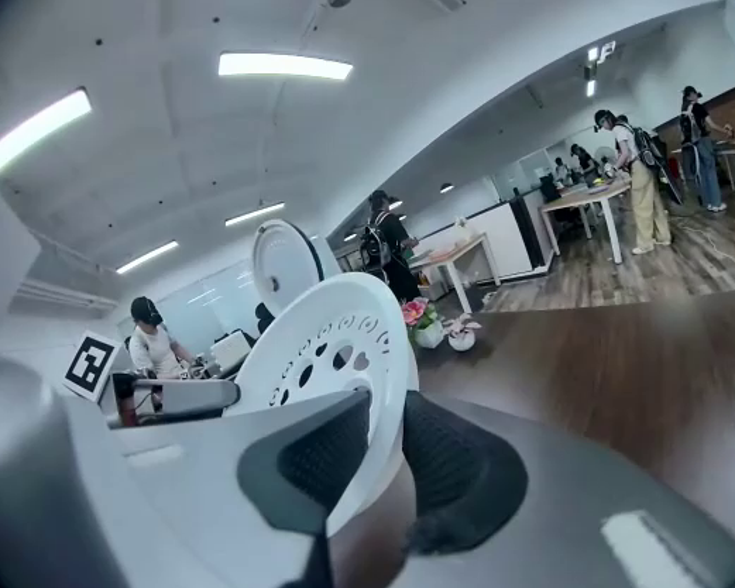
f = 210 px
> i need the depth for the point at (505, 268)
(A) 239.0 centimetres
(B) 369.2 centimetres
A
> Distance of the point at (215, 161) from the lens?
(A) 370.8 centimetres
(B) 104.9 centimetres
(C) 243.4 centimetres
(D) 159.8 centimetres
C
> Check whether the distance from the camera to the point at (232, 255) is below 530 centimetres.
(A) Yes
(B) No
A
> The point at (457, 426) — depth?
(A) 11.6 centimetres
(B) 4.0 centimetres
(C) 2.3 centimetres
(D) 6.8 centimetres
D
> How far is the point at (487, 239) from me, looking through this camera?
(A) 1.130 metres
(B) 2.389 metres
B
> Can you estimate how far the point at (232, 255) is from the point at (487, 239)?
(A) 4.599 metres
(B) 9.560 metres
A
